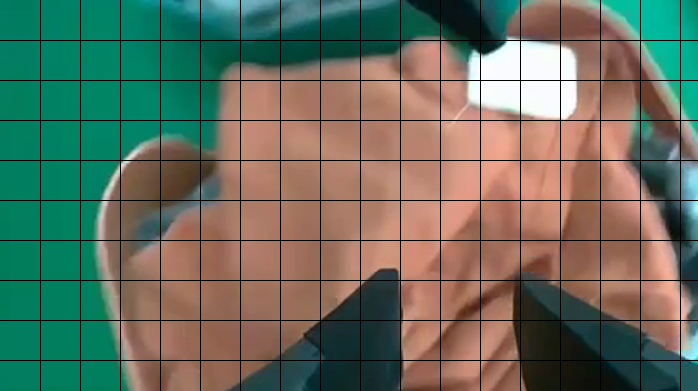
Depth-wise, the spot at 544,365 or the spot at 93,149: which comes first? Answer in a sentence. The spot at 544,365 is closer to the camera.
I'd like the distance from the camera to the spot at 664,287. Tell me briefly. 7.0 inches.
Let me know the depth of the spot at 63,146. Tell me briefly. Roughly 15.5 inches.
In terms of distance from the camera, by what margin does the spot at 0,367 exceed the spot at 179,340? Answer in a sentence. It's 6.0 inches farther away.
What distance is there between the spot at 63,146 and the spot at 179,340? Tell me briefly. Looks like 9.8 inches.
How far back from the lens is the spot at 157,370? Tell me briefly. About 8.4 inches.
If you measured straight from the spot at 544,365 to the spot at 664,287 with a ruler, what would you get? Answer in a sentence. That's roughly 4.9 inches.
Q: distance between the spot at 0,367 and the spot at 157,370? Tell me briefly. ~8.2 inches
